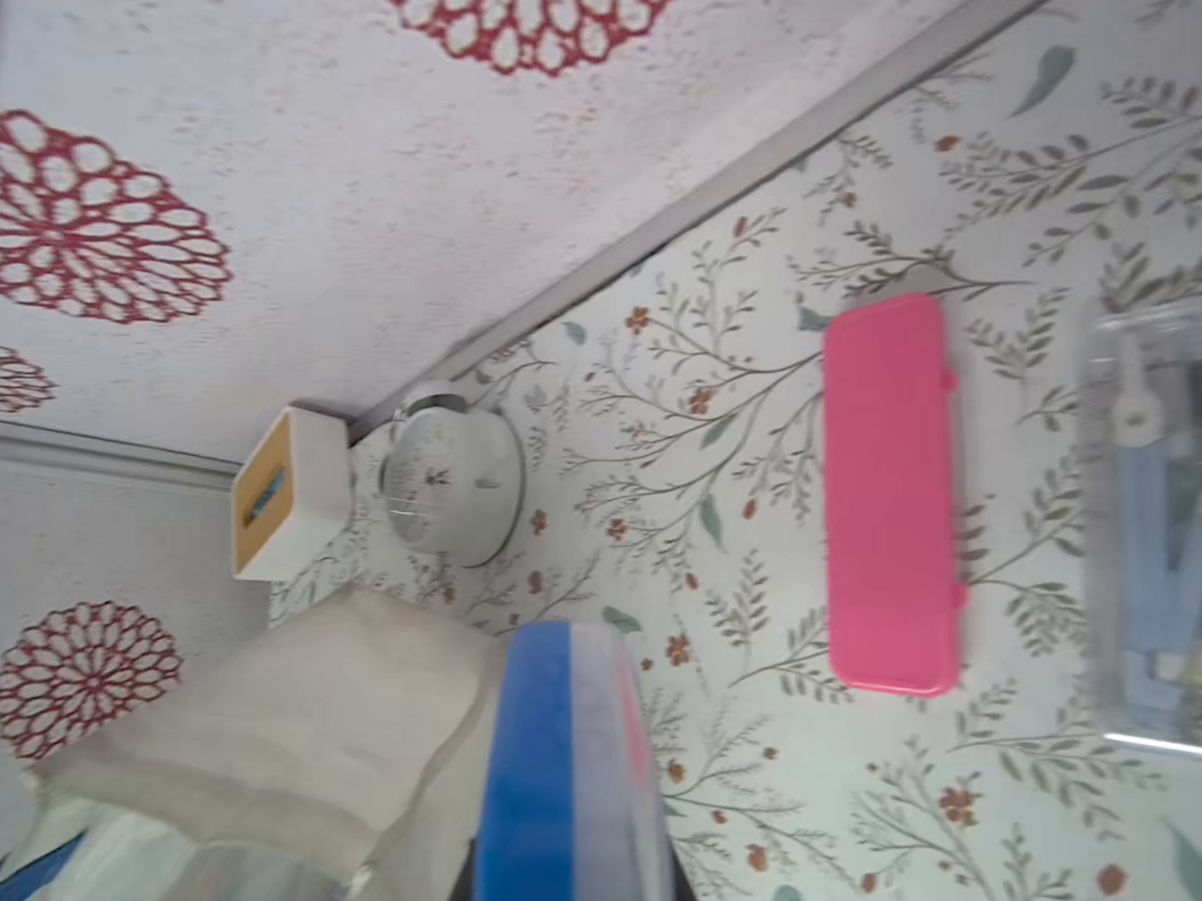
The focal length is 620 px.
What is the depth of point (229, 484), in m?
0.84
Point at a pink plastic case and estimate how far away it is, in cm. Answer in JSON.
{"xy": [888, 375], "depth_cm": 28.0}
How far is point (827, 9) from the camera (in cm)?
32.2
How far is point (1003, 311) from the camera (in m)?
0.26
